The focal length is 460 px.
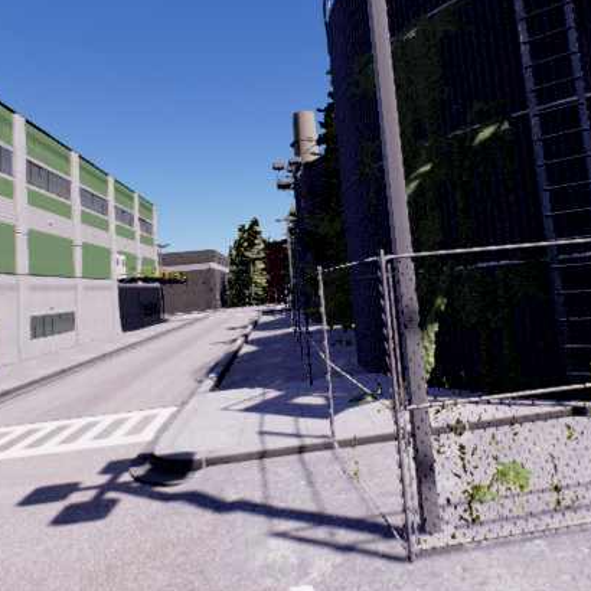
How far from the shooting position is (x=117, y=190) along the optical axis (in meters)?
47.7

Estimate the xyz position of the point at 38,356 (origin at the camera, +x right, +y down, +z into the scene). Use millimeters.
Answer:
(-15869, 3526, 31136)

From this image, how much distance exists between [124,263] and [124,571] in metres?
46.3

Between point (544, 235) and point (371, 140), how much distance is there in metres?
5.80

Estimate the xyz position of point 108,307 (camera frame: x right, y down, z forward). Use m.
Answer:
(-16.74, 0.75, 44.21)

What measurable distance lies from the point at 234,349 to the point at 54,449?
40.1 feet

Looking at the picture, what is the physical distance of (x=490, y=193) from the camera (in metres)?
9.59

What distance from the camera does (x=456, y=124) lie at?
10047mm

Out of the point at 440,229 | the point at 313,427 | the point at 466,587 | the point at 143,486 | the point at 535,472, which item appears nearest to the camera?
the point at 466,587

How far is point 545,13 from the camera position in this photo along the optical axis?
842 centimetres

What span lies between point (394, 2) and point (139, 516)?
40.9ft

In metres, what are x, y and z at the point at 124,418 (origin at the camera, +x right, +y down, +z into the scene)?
(-4.32, 3.06, 12.86)

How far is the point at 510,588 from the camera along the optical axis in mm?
4350

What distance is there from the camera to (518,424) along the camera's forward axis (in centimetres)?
845

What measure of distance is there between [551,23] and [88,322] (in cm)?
3876

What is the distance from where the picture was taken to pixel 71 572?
5894 mm

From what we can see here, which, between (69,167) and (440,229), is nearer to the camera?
(440,229)

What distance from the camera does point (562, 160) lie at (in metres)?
8.25

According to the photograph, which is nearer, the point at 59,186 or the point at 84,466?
the point at 84,466

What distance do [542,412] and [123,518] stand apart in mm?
7140

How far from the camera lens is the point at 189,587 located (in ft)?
17.4

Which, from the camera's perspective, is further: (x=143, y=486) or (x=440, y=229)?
(x=440, y=229)

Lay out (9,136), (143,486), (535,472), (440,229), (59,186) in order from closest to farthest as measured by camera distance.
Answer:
1. (535,472)
2. (143,486)
3. (440,229)
4. (9,136)
5. (59,186)
